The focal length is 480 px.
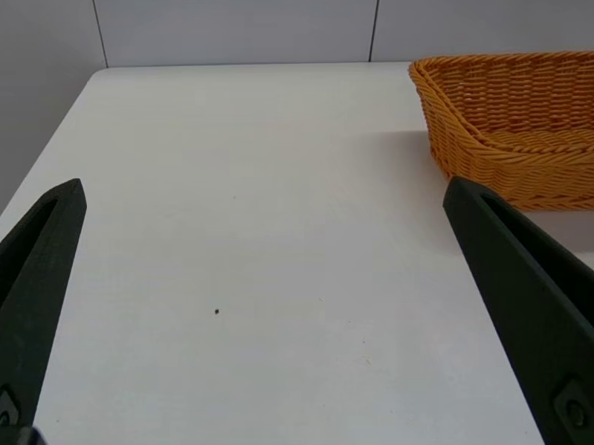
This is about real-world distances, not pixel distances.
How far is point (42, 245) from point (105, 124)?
518mm

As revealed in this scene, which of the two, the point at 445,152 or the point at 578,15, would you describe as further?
the point at 578,15

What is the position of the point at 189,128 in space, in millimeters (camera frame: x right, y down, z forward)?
(-129, -111, 557)

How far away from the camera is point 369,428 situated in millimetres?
303

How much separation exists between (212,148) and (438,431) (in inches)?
13.90

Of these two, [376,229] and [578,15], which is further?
[578,15]

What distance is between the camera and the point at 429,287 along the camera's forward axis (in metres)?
0.397

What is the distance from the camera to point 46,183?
46.3cm

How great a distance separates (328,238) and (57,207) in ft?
1.123

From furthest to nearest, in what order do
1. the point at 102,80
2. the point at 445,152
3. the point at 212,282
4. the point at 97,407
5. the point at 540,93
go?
the point at 102,80, the point at 540,93, the point at 445,152, the point at 212,282, the point at 97,407

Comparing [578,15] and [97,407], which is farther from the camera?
[578,15]

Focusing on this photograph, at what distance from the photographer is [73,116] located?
56.4cm

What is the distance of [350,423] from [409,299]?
11.6 centimetres

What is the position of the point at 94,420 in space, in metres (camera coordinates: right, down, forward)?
(-0.127, 0.124, 0.289)

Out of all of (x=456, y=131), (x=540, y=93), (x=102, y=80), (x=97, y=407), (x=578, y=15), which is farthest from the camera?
(x=578, y=15)

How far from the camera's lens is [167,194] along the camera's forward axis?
46.2 cm

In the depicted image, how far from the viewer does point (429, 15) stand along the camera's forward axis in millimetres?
687

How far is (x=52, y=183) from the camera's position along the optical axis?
461 millimetres

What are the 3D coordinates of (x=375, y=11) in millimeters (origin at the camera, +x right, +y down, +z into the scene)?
(106, -292, 673)

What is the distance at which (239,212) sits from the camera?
45.0cm

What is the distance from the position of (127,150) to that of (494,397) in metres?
0.416

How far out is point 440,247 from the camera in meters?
0.434

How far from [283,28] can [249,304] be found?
1.489 feet
